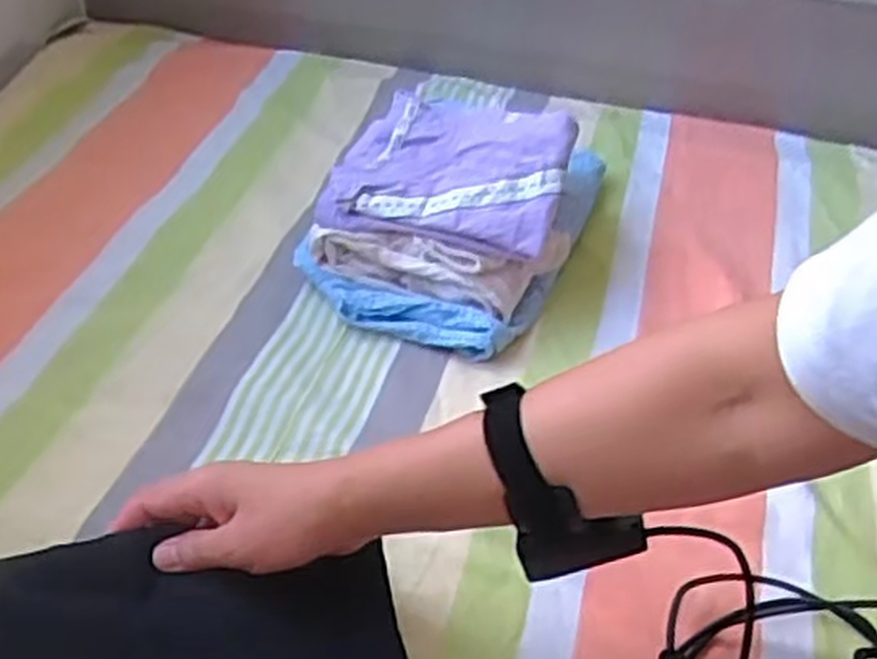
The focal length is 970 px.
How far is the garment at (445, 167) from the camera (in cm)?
82.6
